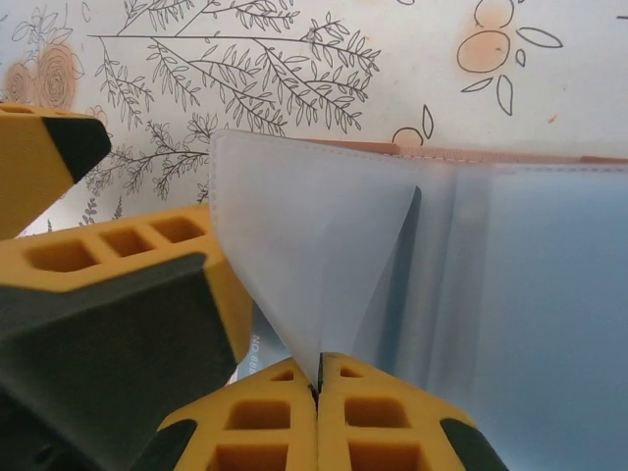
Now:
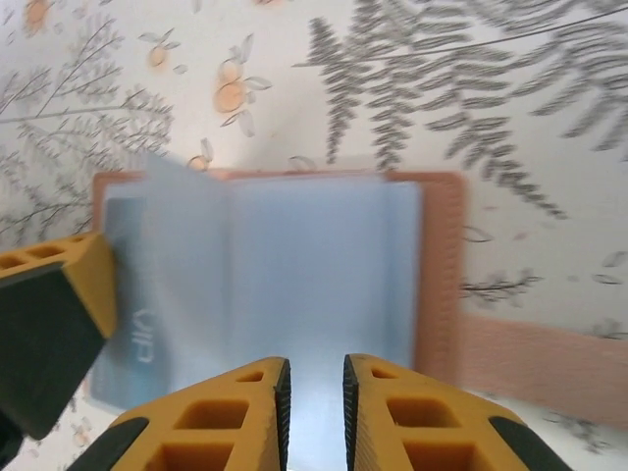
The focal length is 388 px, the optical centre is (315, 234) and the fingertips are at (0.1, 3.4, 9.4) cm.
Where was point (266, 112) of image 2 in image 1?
[543, 83]
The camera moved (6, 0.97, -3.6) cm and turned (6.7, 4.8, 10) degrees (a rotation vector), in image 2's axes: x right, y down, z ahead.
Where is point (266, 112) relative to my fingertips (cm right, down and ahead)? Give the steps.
Match in image 1: (543, 83)
Lens distortion: small
With the camera's turn undone = (543, 83) rotated by (-6.7, -4.8, -10) degrees = (470, 107)
Parallax in x = 470 − 266 = 204 px
Pixels from centre = 470 − 315 = 155 px
Depth = (focal length × move right − pixels from centre × move ahead) ÷ parallax = (388 × 6 − 155 × (-3.6)) ÷ 204 = (2328 − (-558)) ÷ 204 = 2886 ÷ 204 = 14.1 cm
Right of the camera = (x − centre x) × depth ÷ focal length = (266 − 315) × 14.1 ÷ 388 = -1.8 cm
Down from the camera = (y − centre y) × depth ÷ focal length = (112 − 234) × 14.1 ÷ 388 = -4.4 cm
From the fingertips = (right, down, depth) − fingertips = (-1.8, -4.4, 14.1) − (0.1, 3.4, 9.4) = (-1.9, -7.8, 4.7) cm
Would closing now pinch that exact spot? no
